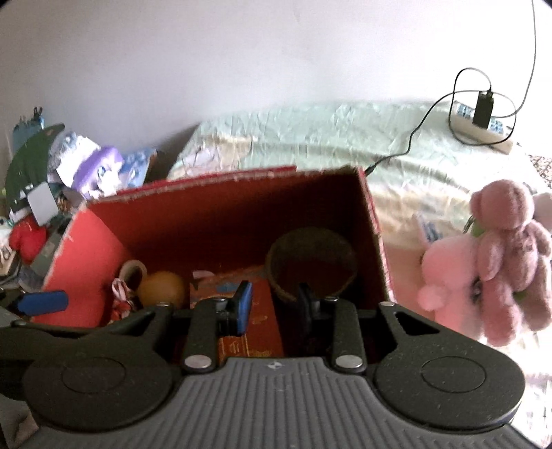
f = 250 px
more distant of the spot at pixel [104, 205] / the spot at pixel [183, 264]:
The spot at pixel [183, 264].
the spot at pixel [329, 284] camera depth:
9 inches.
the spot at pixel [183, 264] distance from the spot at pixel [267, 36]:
19 inches.
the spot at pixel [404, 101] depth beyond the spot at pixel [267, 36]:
4 inches.
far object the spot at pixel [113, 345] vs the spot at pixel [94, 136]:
The spot at pixel [94, 136].
